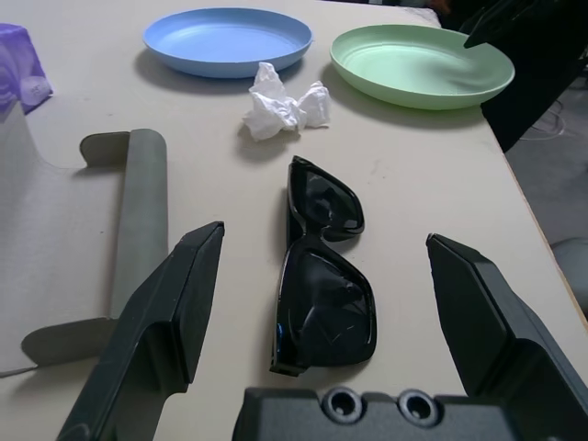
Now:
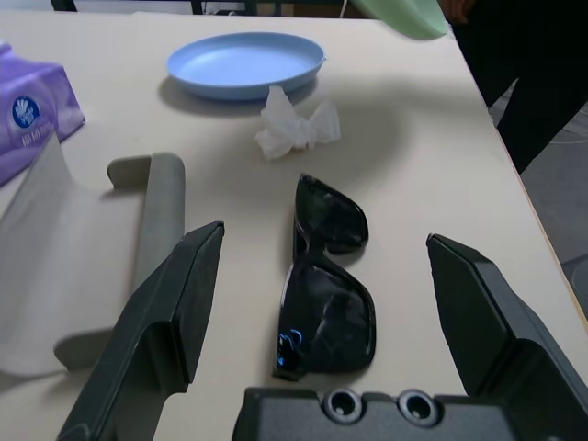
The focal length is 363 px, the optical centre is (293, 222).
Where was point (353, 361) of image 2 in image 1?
[353, 353]
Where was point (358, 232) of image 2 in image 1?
[354, 219]
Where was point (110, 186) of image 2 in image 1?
[83, 165]
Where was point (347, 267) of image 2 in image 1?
[344, 255]
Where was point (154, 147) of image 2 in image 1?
[132, 124]
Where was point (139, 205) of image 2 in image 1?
[116, 186]
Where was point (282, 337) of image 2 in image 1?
[281, 330]
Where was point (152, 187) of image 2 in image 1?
[132, 167]
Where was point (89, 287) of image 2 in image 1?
[61, 274]
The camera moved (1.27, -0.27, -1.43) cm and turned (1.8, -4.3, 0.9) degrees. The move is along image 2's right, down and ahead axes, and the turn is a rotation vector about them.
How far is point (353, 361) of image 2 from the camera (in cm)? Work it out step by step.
Same point in image 1: (353, 353)
Lens distortion: small
Without the rotation = (353, 353) rotated by (-1.8, 4.3, -0.9) degrees = (385, 367)
Parallax in x = 385 − 353 = 32 px
Pixels from centre = 385 − 293 = 92 px
Depth = (focal length × move right − pixels from centre × move ahead) ÷ parallax = (363 × 1.27 − 92 × (-1.43)) ÷ 32 = (461.01 − (-131.56)) ÷ 32 = 592.57 ÷ 32 = 18.5 cm
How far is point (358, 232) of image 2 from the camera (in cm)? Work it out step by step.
Same point in image 1: (354, 219)
Lens distortion: small
Without the rotation = (354, 219) rotated by (-1.8, 4.3, -0.9) degrees = (382, 229)
Parallax in x = 382 − 358 = 24 px
Pixels from centre = 382 − 293 = 89 px
Depth = (focal length × move right − pixels from centre × move ahead) ÷ parallax = (363 × 1.27 − 89 × (-1.43)) ÷ 24 = (461.01 − (-127.27)) ÷ 24 = 588.28 ÷ 24 = 24.5 cm
